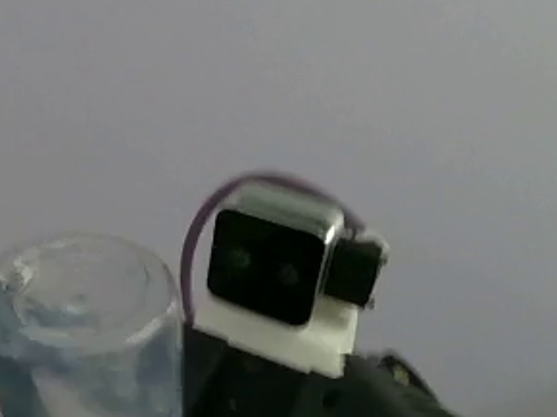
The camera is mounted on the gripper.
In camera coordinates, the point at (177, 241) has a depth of 0.702 metres.
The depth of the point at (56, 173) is 0.689 metres.
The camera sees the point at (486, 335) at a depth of 0.726 metres.
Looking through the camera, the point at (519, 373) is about 0.729 metres away.
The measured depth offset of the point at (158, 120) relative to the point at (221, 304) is 0.418 metres.
